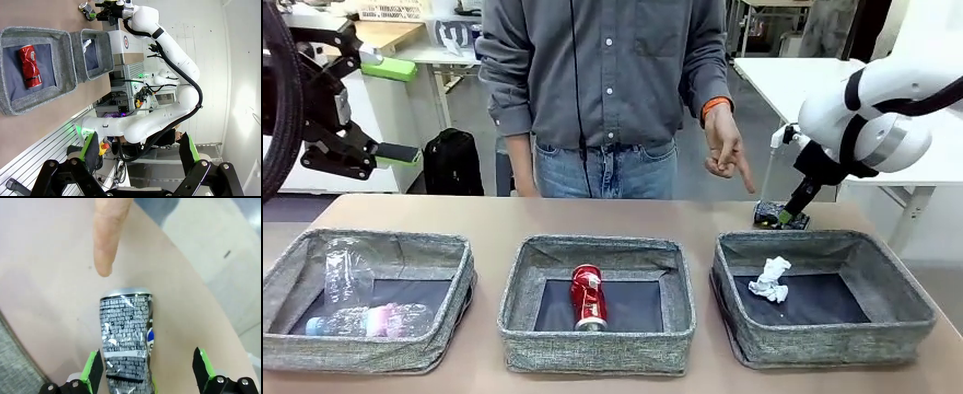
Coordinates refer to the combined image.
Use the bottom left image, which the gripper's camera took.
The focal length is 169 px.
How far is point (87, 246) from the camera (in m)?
0.186
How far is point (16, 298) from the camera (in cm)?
18.8
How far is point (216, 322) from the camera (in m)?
0.187
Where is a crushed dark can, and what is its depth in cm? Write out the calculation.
Position in the image: (125, 343)
Edge pixels: (102, 348), (152, 346)
Apparent size = √((152 - 102)² + (348 - 346)²) = 50 px
True size ≈ 4.4 cm
Depth = focal length × true size / apparent size = 169 × 4.4 / 50 = 14.9 cm
